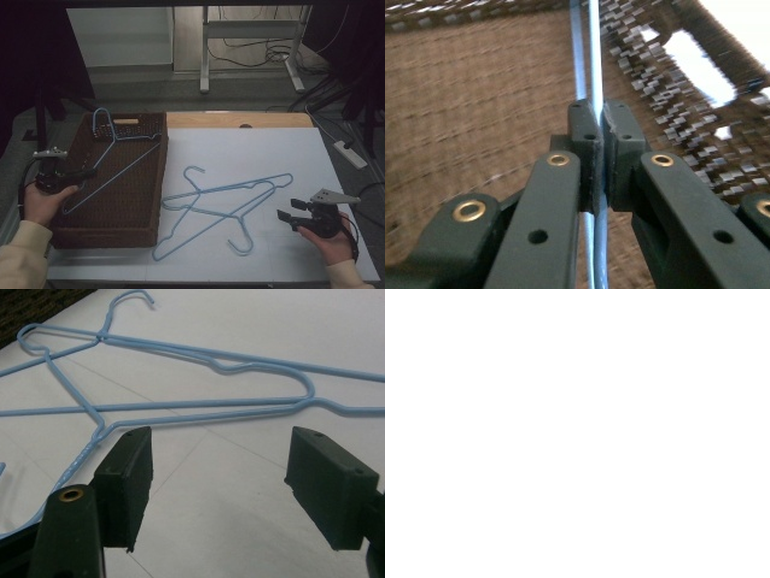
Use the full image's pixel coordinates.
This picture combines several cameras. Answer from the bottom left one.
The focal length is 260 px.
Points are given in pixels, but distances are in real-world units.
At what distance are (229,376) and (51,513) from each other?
0.179 metres

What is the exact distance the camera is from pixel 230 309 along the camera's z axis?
27.7 cm

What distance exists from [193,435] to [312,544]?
98 millimetres

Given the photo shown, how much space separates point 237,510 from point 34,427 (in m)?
0.180

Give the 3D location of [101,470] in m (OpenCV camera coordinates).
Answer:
(-0.025, 0.010, 0.072)

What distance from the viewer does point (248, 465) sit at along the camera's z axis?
6.42 inches

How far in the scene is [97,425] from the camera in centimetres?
20.9

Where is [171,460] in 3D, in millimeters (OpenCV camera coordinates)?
(-14, 18, 176)

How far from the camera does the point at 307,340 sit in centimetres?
22.5

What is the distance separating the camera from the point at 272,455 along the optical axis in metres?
0.164

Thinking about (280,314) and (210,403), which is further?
(280,314)

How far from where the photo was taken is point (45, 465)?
193 millimetres

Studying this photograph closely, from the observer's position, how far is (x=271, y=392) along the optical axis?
0.196 meters

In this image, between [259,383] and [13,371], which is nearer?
[259,383]

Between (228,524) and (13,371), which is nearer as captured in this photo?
(228,524)

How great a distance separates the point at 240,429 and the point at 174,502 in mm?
67

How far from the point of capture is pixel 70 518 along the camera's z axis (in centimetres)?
5.9
